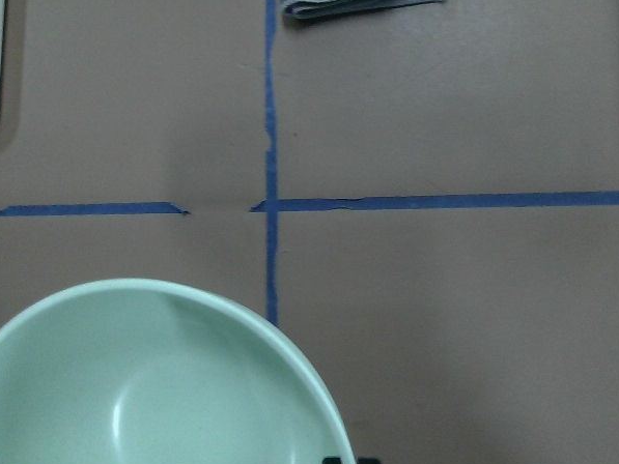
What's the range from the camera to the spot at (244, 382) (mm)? 190 mm
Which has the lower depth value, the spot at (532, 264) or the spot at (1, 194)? the spot at (532, 264)
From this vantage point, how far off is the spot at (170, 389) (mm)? 193 mm
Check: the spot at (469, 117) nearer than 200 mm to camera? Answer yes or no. no
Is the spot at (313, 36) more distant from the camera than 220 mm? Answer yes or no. yes
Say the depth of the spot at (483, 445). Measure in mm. 354 mm
